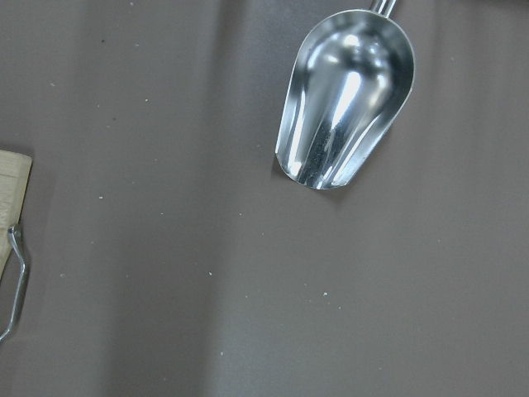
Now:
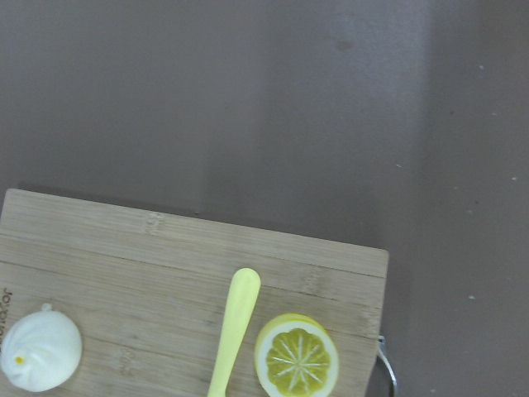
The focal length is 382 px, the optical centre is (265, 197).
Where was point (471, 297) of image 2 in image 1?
[101, 197]
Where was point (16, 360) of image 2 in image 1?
out of view
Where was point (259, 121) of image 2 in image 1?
out of view
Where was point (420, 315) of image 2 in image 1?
[57, 212]
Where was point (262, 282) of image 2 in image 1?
out of view
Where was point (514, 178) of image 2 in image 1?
[146, 99]
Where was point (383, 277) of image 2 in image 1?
[15, 176]
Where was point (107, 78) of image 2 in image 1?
out of view
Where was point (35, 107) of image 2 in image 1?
out of view
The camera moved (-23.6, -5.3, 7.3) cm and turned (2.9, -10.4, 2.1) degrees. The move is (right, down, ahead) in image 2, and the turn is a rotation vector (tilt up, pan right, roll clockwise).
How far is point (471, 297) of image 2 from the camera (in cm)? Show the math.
Match in image 1: (101, 197)
Lens distortion: small
Without the rotation = (101, 197) rotated by (-2.9, 10.4, -2.1) degrees = (178, 220)
Parallax in x = 178 - 471 = -293 px
Pixels from centre = 178 - 265 = -87 px
Depth = (focal length × move right - pixels from centre × move ahead) / parallax = (382 × (-23.6) - (-87) × 7.3) / (-293) = (-9015.2 - (-635.1)) / (-293) = -8380.1 / (-293) = 28.6 cm
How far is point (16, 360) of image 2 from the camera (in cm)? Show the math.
Match in image 1: out of view, so can't triangulate
Estimated depth ≈ 28.1 cm
